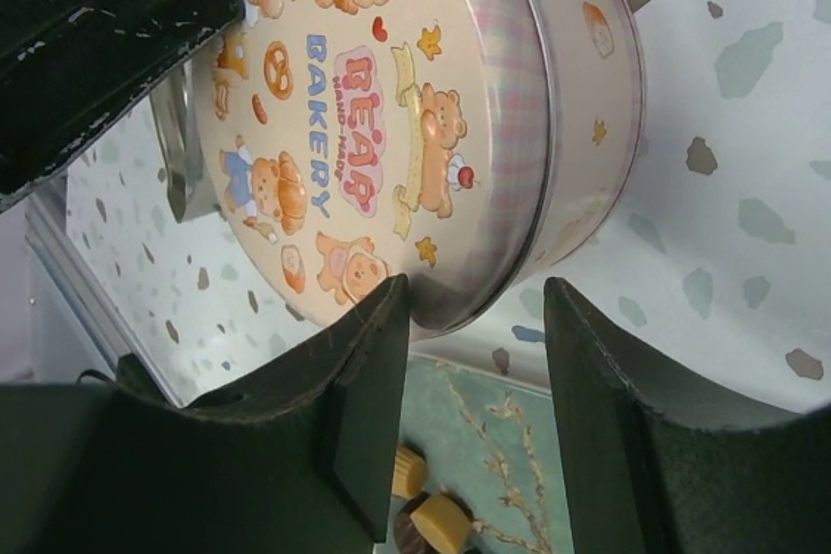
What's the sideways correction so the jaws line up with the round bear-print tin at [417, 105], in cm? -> left by 1.4 centimetres
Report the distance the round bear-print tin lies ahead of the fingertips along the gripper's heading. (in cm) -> about 2.3 centimetres
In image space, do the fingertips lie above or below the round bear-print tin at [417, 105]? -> below
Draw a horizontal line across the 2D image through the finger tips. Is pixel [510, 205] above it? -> yes
